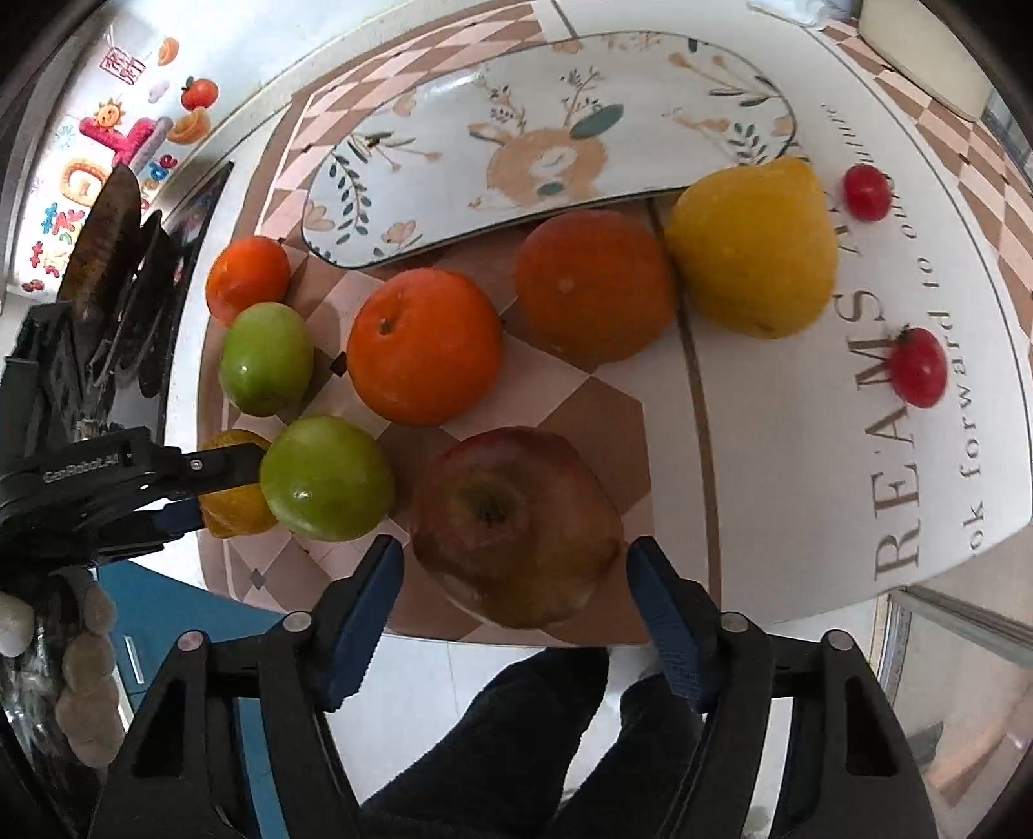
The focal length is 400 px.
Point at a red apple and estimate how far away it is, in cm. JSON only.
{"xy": [516, 526], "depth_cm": 9.6}
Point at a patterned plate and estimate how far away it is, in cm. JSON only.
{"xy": [535, 139], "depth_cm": 16.9}
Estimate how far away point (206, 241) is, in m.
0.298
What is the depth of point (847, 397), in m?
0.118
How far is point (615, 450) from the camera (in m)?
0.147
